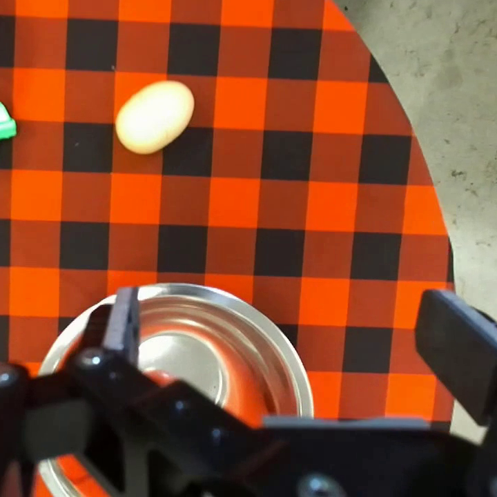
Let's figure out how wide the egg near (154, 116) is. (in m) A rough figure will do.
That'd be about 0.04 metres.
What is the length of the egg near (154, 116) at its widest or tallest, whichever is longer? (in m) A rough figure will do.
Maybe 0.06 metres.
